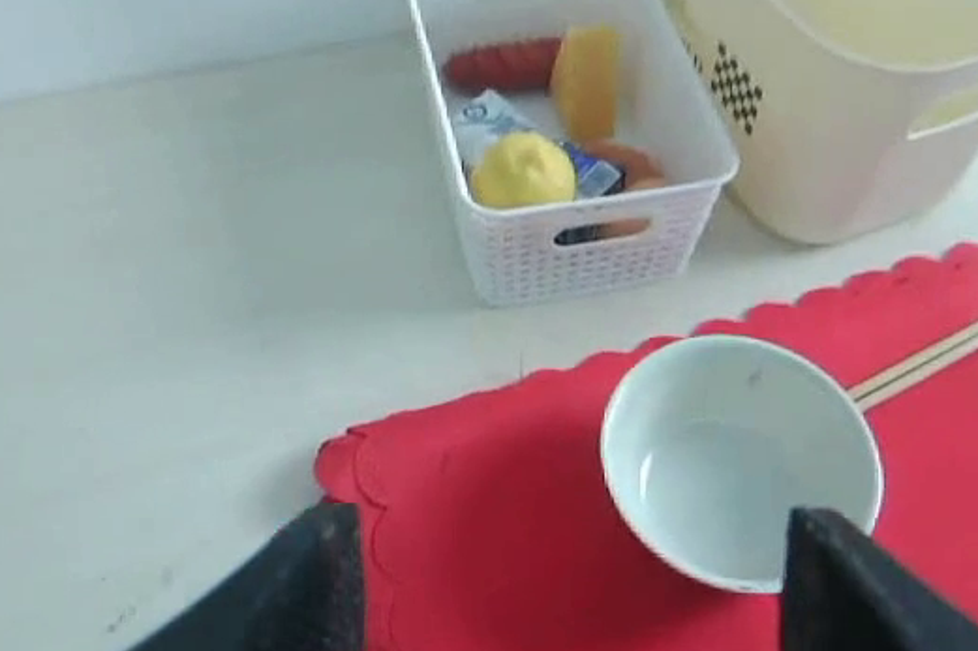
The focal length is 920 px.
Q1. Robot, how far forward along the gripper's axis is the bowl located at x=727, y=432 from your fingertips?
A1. 31.9 cm

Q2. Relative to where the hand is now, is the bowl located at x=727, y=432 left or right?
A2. right

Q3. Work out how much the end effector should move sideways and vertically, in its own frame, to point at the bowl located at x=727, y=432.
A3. 7.7 cm right; 14.3 cm down

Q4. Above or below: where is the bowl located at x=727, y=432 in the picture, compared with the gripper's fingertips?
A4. above

